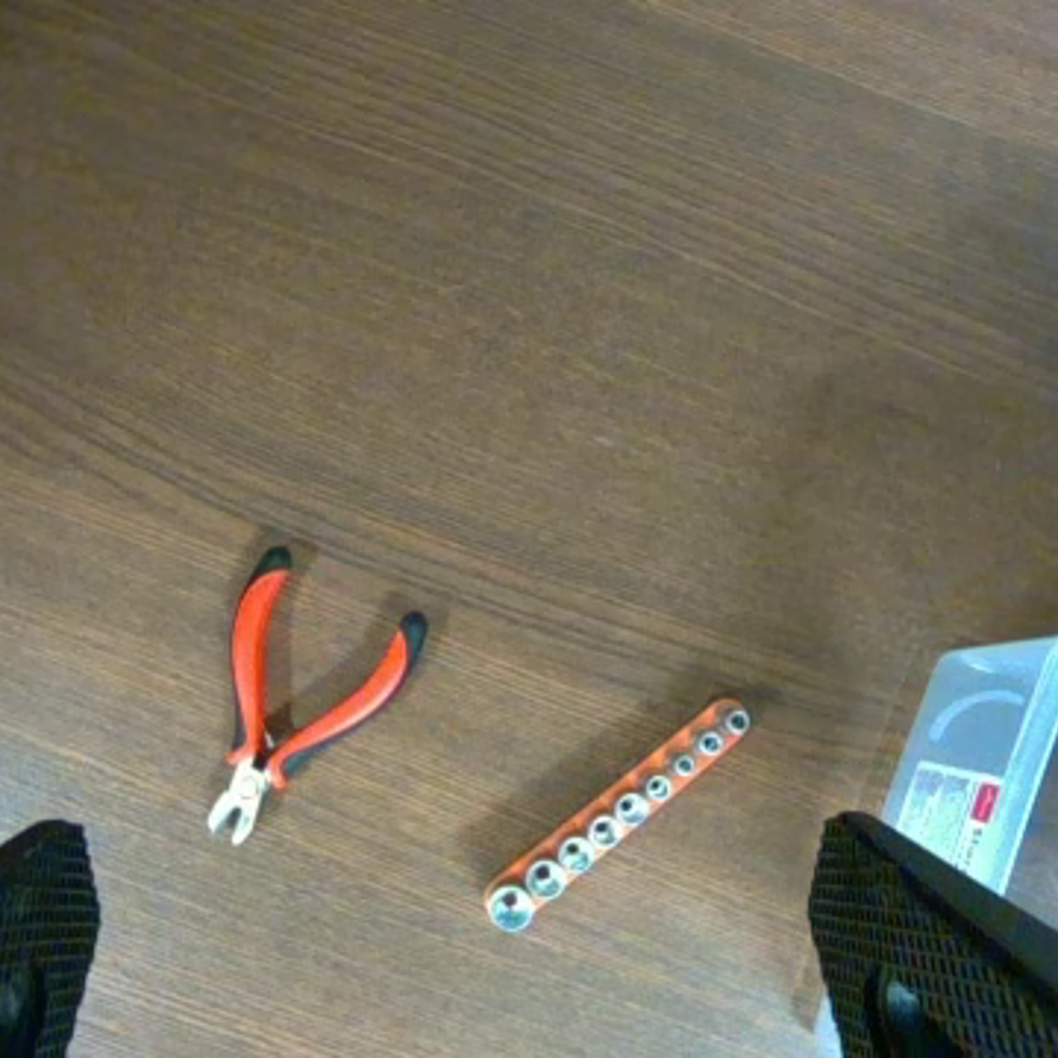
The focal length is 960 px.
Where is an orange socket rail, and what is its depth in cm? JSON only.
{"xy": [539, 877], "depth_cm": 35.9}
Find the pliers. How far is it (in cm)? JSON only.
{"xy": [265, 762], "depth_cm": 35.9}
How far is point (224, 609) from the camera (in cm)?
37.4
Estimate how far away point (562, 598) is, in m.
0.376
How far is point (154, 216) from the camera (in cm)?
39.5
